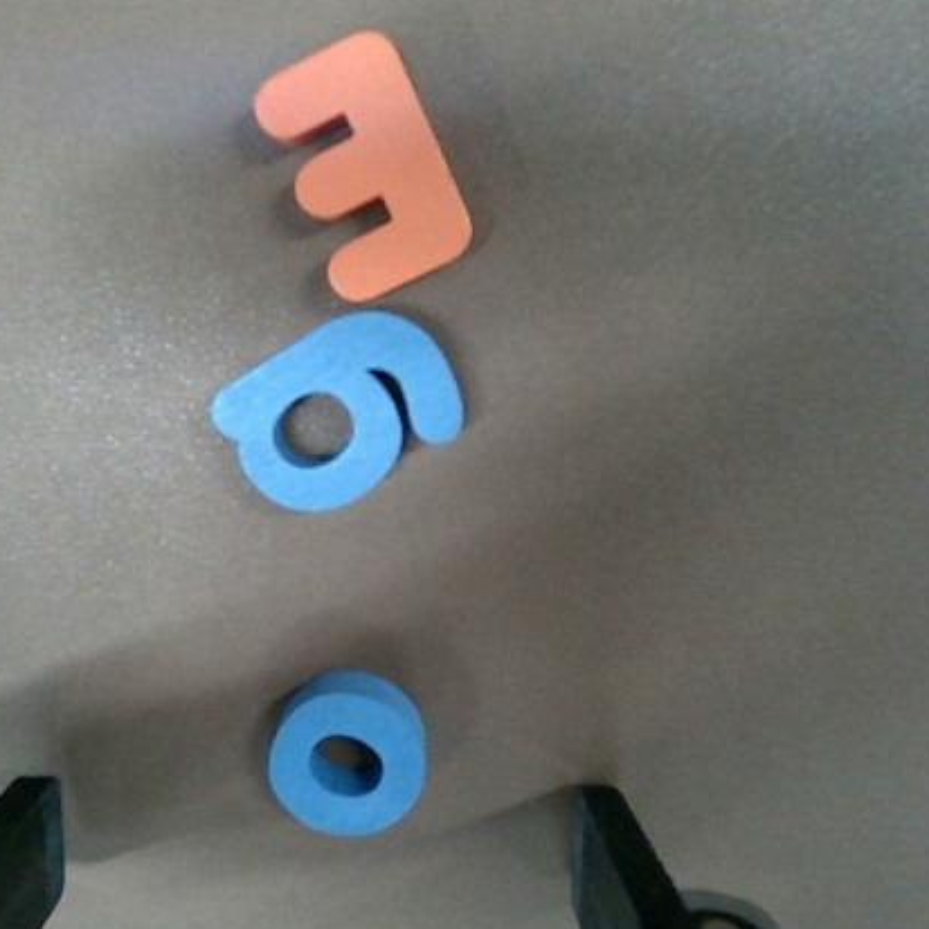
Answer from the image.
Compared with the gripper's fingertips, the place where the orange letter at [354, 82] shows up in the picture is higher.
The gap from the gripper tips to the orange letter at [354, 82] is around 12.7 cm.
